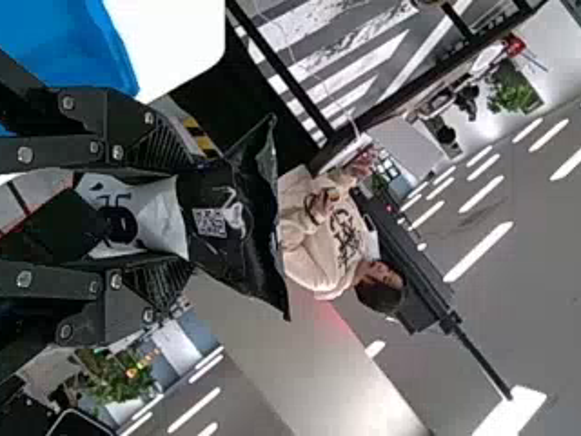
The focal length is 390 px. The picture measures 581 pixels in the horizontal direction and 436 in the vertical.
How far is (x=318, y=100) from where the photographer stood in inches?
168.33

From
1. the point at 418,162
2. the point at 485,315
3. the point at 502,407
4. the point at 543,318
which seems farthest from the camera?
the point at 485,315

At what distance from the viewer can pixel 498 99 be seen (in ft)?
28.019

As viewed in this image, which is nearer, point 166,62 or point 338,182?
point 166,62

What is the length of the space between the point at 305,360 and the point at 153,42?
7.361 ft

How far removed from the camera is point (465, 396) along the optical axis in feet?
8.287

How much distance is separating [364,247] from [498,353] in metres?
1.828

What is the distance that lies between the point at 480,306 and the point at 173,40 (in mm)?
3690

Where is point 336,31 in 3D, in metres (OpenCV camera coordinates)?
(0.354, -1.415, 2.947)

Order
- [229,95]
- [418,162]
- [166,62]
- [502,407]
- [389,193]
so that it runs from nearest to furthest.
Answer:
1. [166,62]
2. [418,162]
3. [229,95]
4. [502,407]
5. [389,193]

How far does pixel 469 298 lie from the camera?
3799mm

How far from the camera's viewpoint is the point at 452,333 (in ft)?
5.925

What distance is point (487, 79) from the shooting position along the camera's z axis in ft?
27.934

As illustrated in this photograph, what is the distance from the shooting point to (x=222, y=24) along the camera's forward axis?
64.5cm

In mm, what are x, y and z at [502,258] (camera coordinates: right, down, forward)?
(2297, 445, 4088)

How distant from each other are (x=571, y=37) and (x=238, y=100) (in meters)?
9.470

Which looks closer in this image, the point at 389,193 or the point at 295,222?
the point at 295,222

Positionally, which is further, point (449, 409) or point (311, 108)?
point (449, 409)

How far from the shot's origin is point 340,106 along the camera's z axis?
16.595 ft

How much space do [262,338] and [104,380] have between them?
13.012 feet

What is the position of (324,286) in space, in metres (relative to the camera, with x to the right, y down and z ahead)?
(0.138, 0.275, 1.582)

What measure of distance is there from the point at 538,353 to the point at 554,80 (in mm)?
8158

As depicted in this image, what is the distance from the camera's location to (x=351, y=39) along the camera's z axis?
3.319 m
